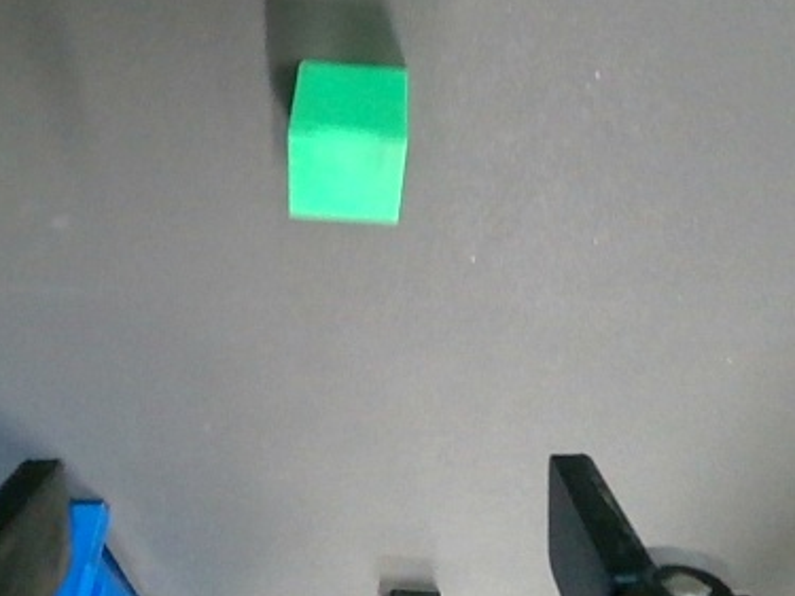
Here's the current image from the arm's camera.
Input: Along the gripper's pointing direction, would the green cube located at 348,115 lie beyond a 20cm advance? (Y/N)
Output: N
Input: in the cam frame, jaws up or down toward the green cube located at 348,115
Output: up
Input: L/R offset to the green cube located at 348,115 from the tips?
Output: right: 0.6cm
